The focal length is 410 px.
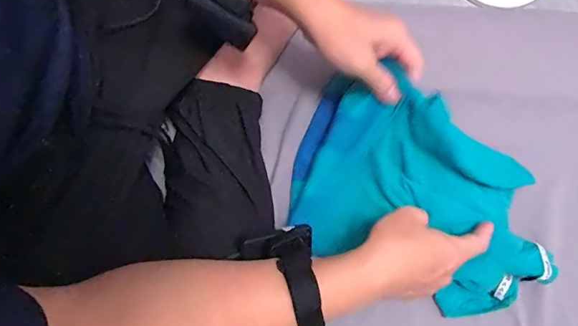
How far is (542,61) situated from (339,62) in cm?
30.7

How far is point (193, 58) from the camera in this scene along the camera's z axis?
0.468 metres

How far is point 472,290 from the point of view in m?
0.421

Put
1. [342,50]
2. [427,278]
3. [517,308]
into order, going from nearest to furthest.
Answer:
[427,278] < [342,50] < [517,308]

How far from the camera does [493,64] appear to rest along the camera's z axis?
517 mm

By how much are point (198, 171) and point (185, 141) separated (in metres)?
0.036

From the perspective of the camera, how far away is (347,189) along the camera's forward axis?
441 millimetres

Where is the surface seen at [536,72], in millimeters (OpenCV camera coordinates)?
(318, -117, 519)

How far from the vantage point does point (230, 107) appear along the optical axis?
480mm

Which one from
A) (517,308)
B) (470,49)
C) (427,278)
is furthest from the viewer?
(470,49)

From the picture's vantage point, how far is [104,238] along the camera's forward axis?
34.7 cm

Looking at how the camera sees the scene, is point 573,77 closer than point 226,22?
No

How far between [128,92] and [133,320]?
0.752 ft

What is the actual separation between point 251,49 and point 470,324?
0.399 m

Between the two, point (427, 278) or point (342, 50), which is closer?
point (427, 278)

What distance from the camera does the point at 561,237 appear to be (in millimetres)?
468

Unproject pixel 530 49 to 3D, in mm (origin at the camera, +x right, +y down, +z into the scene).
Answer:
(312, -147, 523)

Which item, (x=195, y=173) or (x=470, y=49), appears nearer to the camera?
(x=195, y=173)

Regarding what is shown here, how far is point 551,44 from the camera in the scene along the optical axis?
1.715 ft

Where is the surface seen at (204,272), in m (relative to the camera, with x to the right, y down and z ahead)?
(-0.064, 0.084, 0.313)

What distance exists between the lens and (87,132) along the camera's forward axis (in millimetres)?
375

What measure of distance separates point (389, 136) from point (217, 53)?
0.217 m

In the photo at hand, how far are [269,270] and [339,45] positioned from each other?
0.213m
